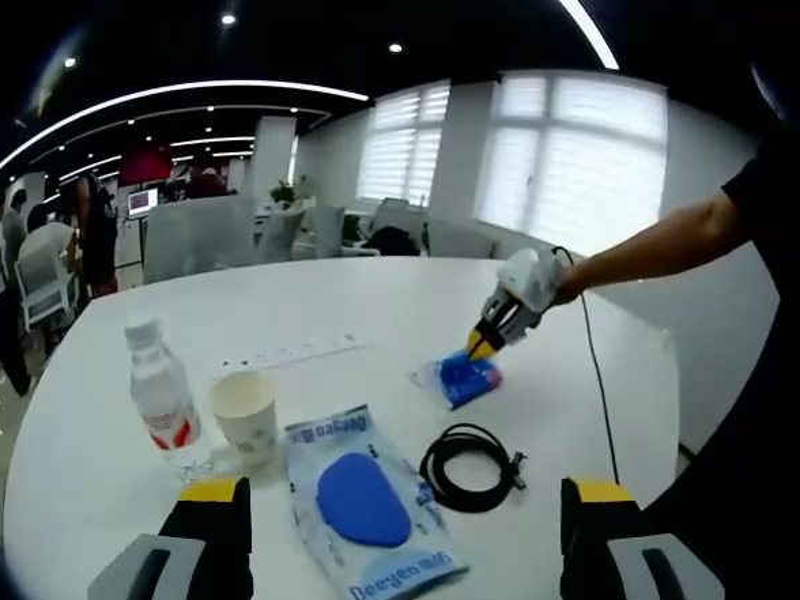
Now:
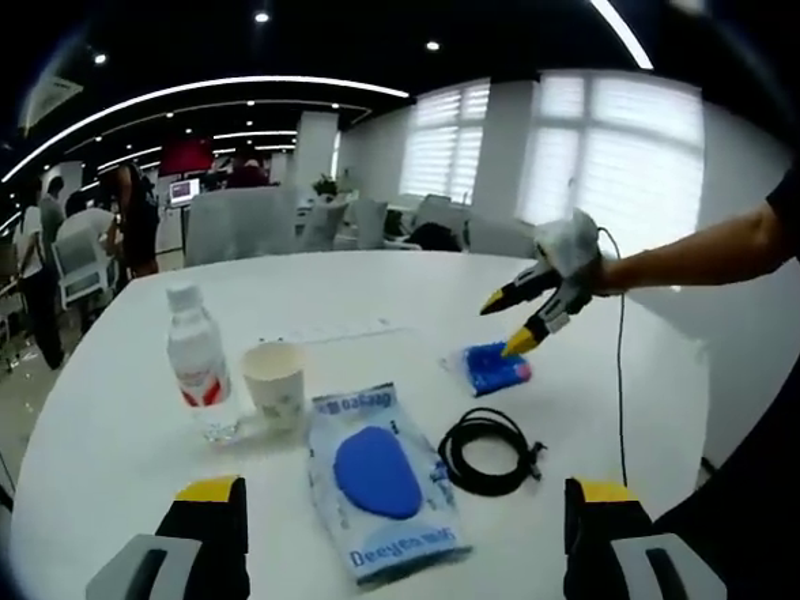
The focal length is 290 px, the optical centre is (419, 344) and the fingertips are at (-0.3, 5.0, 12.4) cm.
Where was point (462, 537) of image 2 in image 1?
[458, 559]
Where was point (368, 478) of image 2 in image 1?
[353, 508]
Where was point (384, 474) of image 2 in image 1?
[369, 502]
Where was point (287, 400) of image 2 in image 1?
[261, 434]
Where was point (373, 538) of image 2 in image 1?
[370, 571]
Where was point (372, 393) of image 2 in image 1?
[346, 418]
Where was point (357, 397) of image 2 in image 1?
[331, 423]
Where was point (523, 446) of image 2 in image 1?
[504, 459]
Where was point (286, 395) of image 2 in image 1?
[259, 429]
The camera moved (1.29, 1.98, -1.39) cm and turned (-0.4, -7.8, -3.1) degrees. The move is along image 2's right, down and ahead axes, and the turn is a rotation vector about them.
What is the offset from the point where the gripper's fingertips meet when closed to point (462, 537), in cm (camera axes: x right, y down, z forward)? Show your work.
In image 1: (458, 559)
Lens distortion: too large to triangulate
Depth by eye ~ 21.4 cm
Right of the camera ~ 3.9 cm
Down from the camera ~ 17.2 cm
From the fingertips = (right, down, depth) - fingertips = (3.9, 17.2, 21.4) - (-0.3, 5.0, 12.4) = (4.2, 12.2, 9.0) cm
Between the fingers? no
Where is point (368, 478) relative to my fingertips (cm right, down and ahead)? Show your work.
In image 1: (353, 508)
Lens distortion: too large to triangulate
Depth by eye ~ 25.9 cm
Right of the camera ~ -5.0 cm
Down from the camera ~ 13.1 cm
From the fingertips = (right, down, depth) - fingertips = (-5.0, 13.1, 25.9) - (-0.3, 5.0, 12.4) = (-4.7, 8.1, 13.5) cm
Between the fingers? no
